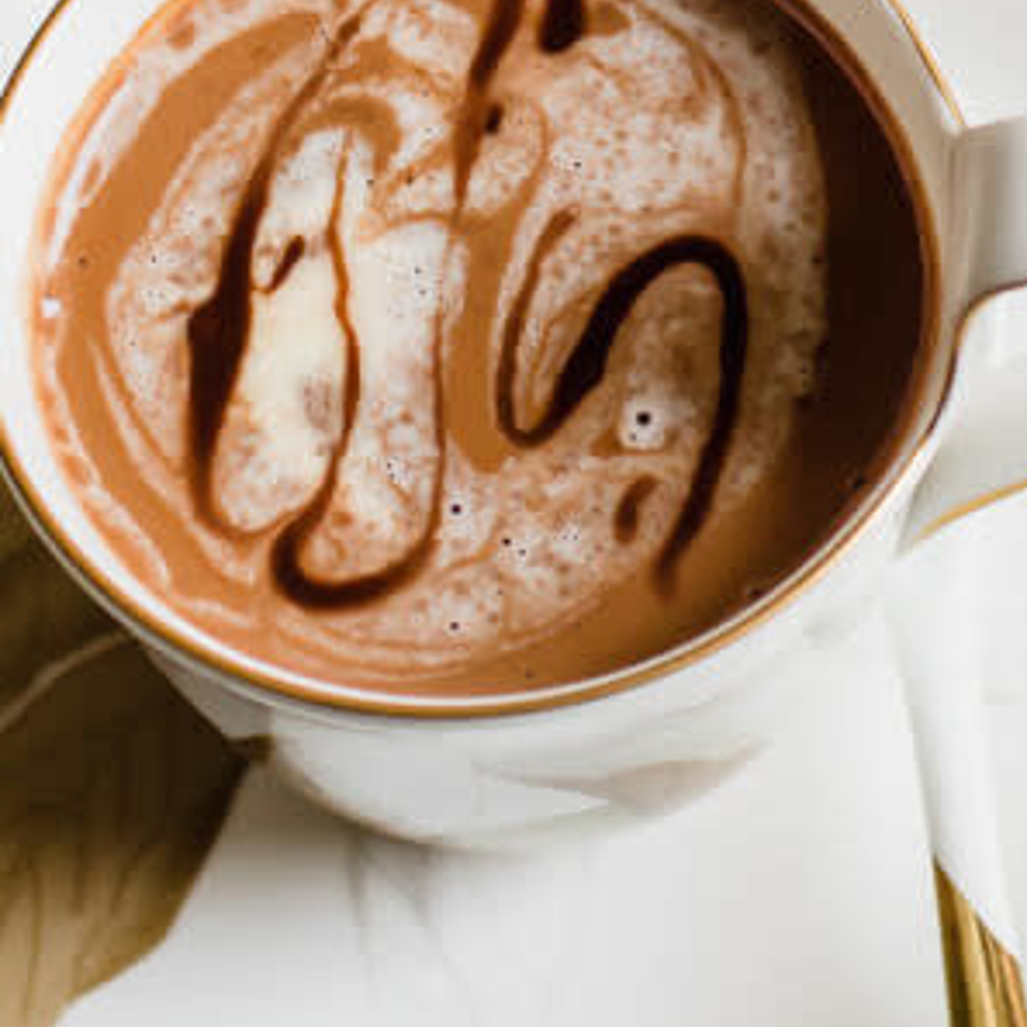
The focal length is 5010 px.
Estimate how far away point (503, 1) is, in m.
0.448
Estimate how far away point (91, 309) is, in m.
0.433
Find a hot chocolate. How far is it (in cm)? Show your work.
Location: (478, 292)
Endpoints: (36, 354), (921, 229)
Size in pixels = sqrt((921 - 36)^2 + (354 - 229)^2) = 894 px
Physical size ≈ 7.8 cm
Depth = focal length * physical size / size in pixels = 5010 * 7.8 / 894 = 43.7 cm
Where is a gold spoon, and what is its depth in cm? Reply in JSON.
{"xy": [983, 963], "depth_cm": 44.3}
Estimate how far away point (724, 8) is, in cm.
44.7
